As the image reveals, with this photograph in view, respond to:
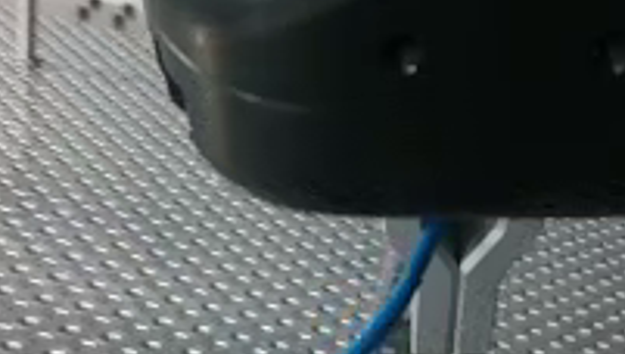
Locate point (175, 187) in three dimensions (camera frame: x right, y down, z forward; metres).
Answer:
(-0.086, 0.007, 0.604)

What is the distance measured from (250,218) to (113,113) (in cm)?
15.3

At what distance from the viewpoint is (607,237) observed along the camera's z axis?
643 millimetres

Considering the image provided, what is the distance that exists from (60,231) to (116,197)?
5.1 cm

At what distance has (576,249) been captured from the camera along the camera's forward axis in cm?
62.1

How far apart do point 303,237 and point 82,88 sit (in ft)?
0.741

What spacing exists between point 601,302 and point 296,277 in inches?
7.52

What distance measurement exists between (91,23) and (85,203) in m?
0.291

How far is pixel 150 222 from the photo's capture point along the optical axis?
0.565 meters

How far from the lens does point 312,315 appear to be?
50.7 centimetres

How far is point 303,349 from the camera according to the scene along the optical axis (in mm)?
480

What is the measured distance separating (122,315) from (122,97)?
10.17 inches

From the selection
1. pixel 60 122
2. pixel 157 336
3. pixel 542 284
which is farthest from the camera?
pixel 60 122

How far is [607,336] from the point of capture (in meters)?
0.534

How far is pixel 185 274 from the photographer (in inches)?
20.51

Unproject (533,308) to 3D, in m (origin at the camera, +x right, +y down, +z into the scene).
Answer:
(0.131, 0.078, 0.548)

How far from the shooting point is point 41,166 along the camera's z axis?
60.0cm

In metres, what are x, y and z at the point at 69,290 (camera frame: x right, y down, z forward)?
(-0.125, 0.059, 0.494)

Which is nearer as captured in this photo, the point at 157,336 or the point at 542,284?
the point at 157,336

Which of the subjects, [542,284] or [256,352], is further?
[542,284]

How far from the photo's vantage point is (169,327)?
1.569 ft

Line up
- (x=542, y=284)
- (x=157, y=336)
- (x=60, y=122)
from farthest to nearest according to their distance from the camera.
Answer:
1. (x=60, y=122)
2. (x=542, y=284)
3. (x=157, y=336)
